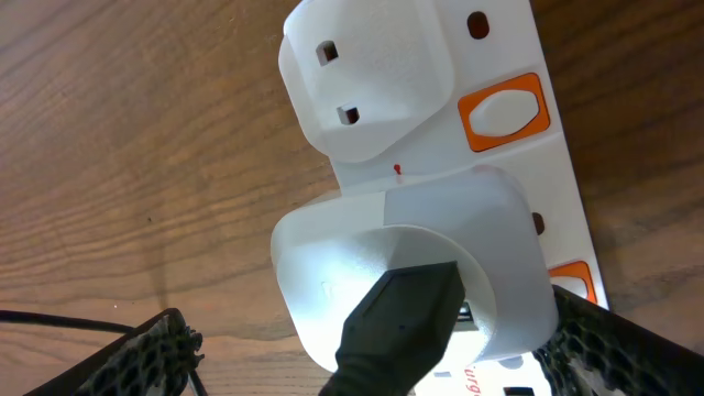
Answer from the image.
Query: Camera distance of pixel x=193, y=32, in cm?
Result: 15
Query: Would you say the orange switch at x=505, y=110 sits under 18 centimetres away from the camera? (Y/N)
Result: Y.
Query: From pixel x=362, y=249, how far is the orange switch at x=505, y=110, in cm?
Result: 5
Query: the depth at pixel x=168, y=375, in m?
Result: 0.09
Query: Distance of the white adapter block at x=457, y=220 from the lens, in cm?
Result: 8
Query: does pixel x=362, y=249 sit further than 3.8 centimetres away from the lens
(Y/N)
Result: Y.
